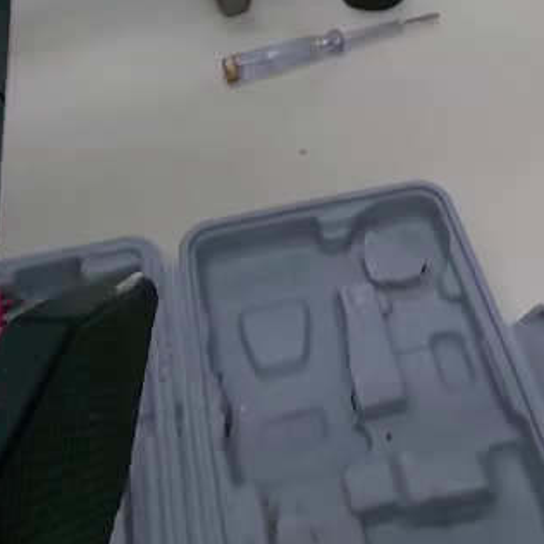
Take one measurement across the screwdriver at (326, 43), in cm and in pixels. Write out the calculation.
True span ≈ 13.1 cm
Endpoints: (224, 73), (436, 12)
Span in pixels = √((436 - 224)² + (73 - 12)²) = 221 px
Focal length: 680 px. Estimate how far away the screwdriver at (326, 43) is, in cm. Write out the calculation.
Depth = focal length · true span / span in pixels = 680 · 13.1 / 221 = 40.3 cm
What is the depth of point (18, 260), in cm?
29.3
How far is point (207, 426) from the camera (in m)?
0.249
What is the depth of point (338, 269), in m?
0.290
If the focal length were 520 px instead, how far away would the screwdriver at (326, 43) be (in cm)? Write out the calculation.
Depth = focal length · true span / span in pixels = 520 · 13.1 / 221 = 30.8 cm
